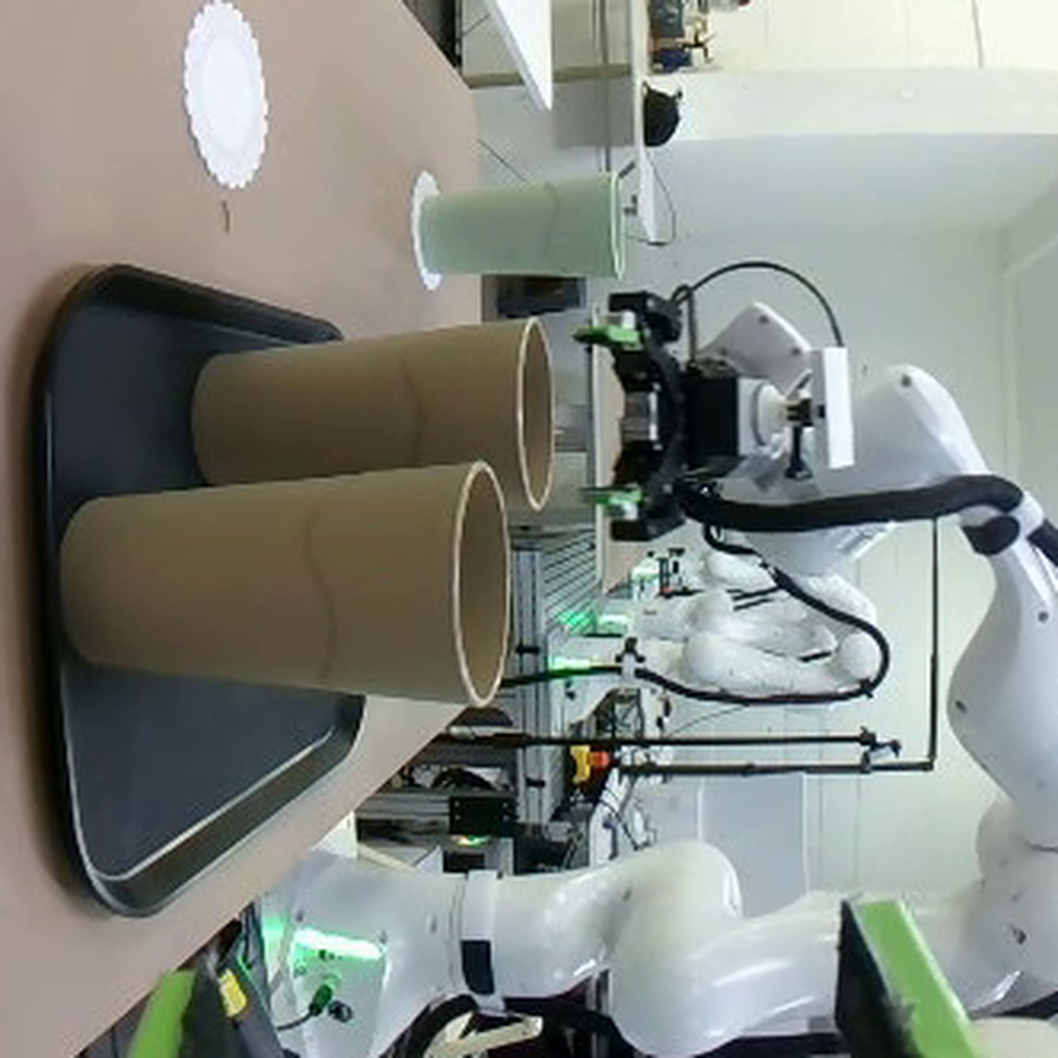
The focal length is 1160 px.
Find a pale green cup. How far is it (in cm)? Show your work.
Pixel: (524, 224)
Edge pixels: (525, 182), (536, 277)
Size in the image = √((536 - 525)² + (277 - 182)²) = 96 px
Actual size ≈ 7.8 cm
Depth = focal length · actual size / size in the image = 1160 · 7.8 / 96 = 94.2 cm
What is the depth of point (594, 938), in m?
0.933
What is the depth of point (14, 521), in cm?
38.1
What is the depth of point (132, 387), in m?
0.457
